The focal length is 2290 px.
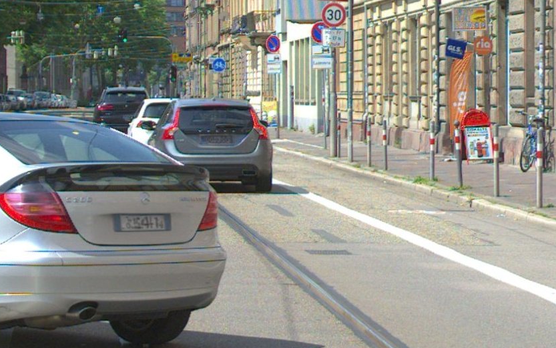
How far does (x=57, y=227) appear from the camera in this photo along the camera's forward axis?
12228 mm

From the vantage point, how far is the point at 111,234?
12.4m

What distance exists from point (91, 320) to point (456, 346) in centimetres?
248

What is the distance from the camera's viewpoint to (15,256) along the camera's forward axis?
12.4 meters

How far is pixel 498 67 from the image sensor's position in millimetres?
48566

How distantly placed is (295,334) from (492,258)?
22.5ft

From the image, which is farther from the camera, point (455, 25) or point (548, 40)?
point (455, 25)

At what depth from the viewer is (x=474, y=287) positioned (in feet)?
59.2

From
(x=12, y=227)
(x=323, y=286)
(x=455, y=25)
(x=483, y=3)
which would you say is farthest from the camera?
(x=455, y=25)

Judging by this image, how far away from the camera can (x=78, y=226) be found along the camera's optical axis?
40.7 feet

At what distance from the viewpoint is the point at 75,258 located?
40.4 feet

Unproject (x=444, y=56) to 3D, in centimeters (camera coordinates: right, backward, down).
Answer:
(409, -5625, -287)

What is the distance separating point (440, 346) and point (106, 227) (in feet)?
8.22

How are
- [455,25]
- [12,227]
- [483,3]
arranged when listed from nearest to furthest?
[12,227] < [483,3] < [455,25]

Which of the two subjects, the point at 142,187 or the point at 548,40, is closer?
the point at 142,187

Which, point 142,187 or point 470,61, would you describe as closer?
point 142,187

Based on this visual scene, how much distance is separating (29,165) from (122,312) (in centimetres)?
95

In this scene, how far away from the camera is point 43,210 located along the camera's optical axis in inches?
489

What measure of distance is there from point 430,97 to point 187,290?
47057mm

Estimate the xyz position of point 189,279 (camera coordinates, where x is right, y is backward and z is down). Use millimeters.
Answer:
(-487, -12703, 581)

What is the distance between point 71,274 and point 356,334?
2.74 meters

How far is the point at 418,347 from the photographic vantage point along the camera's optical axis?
1381 cm

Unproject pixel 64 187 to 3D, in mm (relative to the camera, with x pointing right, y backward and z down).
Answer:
(-1143, -12306, 70)
